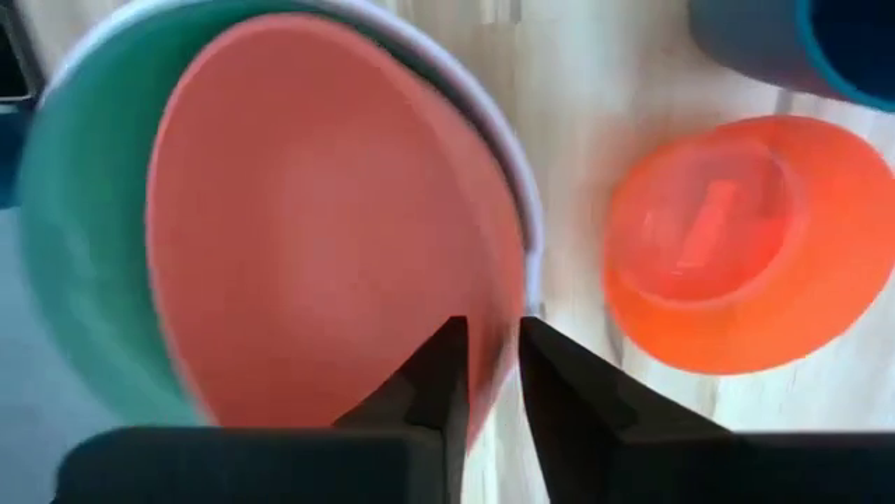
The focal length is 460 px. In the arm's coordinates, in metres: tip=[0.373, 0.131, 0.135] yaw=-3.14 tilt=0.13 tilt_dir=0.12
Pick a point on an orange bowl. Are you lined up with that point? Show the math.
Orange bowl: pixel (741, 244)
Where the gripper would land: (502, 196)
Error right in the image ≈ 0.124 m
Error up in the image ≈ -0.022 m
Image right, in the arm's axes = (cos(yaw), sin(yaw)) = (cos(-3.14), sin(-3.14)) = (-1.000, -0.002)
Image up, in the arm's axes = (-sin(yaw), cos(yaw)) = (0.002, -1.000)
Move = error right × image right + error up × image up = 0.124 × (-1.000, -0.002) + (-0.022) × (0.002, -1.000) = (-0.124, 0.022) m
New position = tip + move = (0.373, 0.131) + (-0.124, 0.022) = (0.249, 0.153) m
Distance to move = √((-0.124)² + 0.022²) = 0.126 m
Lined up (within 0.02 m)? 0.126 ≥ 0.02, so no
